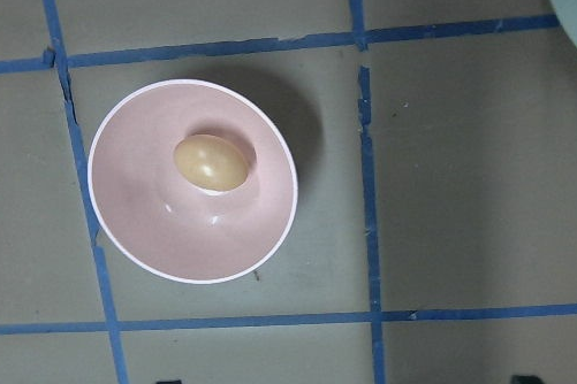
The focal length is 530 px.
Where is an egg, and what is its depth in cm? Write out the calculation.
Position in the image: (212, 164)
Endpoints: (174, 150), (247, 174)
Size in pixels = √((247 - 174)² + (174 - 150)²) = 77 px
Physical size ≈ 5.7 cm
Depth = focal length × physical size / size in pixels = 530 × 5.7 / 77 = 39.2 cm
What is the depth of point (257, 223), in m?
0.412
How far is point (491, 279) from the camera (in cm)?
43.4
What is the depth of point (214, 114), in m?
0.395
